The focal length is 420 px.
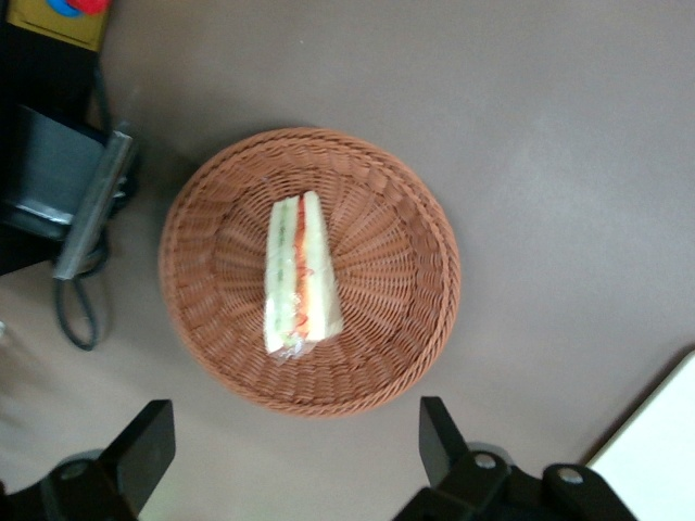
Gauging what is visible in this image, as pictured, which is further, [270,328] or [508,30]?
[508,30]

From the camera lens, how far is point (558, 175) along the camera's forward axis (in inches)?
16.12

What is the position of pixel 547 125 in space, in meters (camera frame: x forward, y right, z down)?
(0.397, 0.187, -0.134)

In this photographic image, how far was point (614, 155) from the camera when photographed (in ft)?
1.31

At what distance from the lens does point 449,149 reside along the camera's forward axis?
41.0cm

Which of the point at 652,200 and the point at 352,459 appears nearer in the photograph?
the point at 652,200

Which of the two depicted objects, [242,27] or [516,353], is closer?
[242,27]

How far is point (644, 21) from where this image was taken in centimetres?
36.7

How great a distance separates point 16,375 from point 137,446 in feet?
1.82

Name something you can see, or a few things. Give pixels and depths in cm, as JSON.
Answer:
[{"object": "basket", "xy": [418, 326], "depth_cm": 43.1}, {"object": "sandwich", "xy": [299, 277], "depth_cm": 35.8}]

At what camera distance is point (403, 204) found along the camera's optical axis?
1.308ft

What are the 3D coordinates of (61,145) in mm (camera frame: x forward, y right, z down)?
(374, -258, -107)

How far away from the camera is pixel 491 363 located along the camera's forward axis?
0.47 m

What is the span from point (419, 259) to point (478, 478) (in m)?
0.34

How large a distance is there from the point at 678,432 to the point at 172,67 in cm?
66.9

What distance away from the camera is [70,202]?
1.310 feet

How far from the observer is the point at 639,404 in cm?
47.2

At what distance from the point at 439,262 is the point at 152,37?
0.35 m
